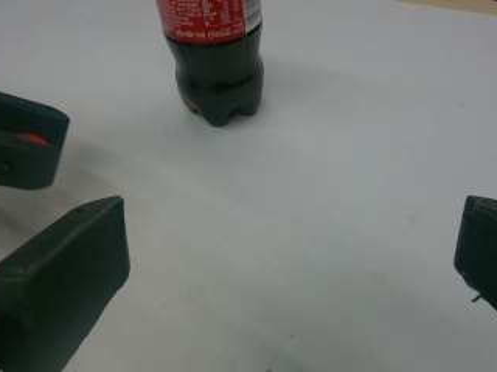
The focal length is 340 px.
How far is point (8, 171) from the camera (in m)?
0.157
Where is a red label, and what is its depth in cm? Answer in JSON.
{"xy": [201, 20], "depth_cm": 19.1}
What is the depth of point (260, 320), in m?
0.160
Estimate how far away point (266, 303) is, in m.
0.165
